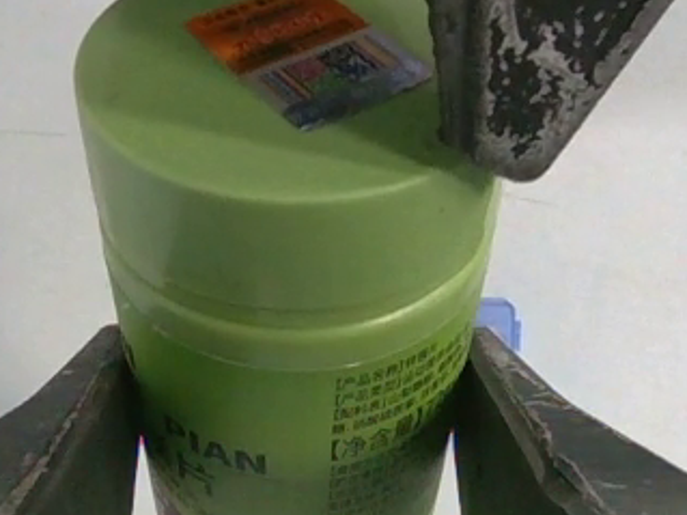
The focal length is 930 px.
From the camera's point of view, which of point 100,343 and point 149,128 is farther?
point 100,343

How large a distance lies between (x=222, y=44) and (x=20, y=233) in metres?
0.305

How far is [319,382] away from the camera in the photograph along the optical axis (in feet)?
0.343

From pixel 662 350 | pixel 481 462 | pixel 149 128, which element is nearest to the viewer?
pixel 149 128

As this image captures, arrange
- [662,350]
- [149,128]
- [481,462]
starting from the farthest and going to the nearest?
1. [662,350]
2. [481,462]
3. [149,128]

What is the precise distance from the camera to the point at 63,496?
3.47 inches

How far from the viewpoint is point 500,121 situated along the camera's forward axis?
8.3 centimetres

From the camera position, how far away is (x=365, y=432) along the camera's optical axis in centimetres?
11.3

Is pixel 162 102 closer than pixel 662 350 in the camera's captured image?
Yes

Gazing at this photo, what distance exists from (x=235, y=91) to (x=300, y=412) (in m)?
0.038

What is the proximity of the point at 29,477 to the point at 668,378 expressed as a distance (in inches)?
10.56

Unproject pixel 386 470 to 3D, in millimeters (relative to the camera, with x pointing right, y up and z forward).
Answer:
(5, -28, 121)

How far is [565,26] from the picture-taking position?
0.079 meters

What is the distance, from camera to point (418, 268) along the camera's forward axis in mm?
96

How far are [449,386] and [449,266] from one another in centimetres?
2.7

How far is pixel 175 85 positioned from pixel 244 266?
0.021 m

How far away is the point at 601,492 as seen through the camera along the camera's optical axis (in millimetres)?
83

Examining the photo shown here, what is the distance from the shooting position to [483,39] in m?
0.076

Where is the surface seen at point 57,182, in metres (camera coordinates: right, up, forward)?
(-0.122, 0.032, 0.391)

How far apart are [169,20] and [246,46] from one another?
0.41 inches

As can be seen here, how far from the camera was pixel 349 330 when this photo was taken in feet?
0.325

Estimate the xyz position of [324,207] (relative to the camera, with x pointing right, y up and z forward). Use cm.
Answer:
(-0.2, 0.5, 8.7)
